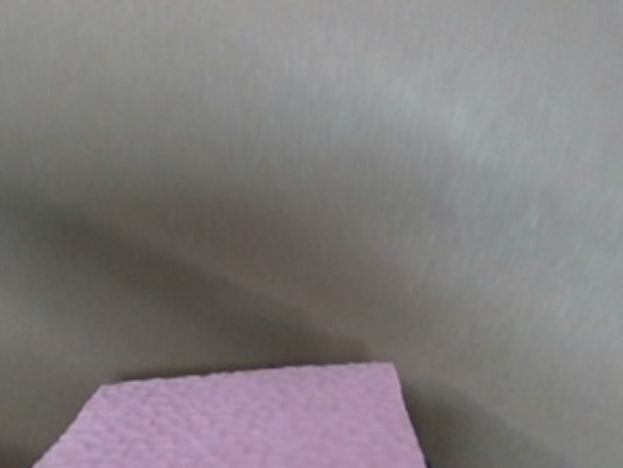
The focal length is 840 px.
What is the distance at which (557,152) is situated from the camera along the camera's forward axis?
18.1 centimetres

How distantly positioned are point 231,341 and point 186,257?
2.1 cm

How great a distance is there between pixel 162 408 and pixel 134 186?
0.06 metres

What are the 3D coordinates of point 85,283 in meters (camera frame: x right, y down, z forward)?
(-0.050, 0.011, 0.186)

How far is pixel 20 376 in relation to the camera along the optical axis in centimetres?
18.7

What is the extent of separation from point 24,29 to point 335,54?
0.228 feet

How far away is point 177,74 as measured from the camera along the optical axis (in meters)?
0.18

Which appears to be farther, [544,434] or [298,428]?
[544,434]

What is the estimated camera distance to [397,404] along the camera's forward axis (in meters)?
0.14

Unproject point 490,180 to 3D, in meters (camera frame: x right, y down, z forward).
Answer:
(0.039, -0.012, 0.182)

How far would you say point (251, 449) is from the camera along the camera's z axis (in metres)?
0.13

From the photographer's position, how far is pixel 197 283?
0.18 meters

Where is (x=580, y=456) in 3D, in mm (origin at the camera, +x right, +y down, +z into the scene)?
(59, 48, 185)

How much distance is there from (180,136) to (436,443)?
0.09m

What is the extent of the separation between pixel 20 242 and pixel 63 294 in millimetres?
15

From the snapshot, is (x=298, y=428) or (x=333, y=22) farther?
(x=333, y=22)

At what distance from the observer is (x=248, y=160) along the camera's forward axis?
7.21 inches

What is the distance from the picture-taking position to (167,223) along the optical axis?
185mm

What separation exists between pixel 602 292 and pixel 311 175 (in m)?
0.07

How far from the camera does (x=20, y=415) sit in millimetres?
188

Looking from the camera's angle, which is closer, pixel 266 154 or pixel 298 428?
pixel 298 428
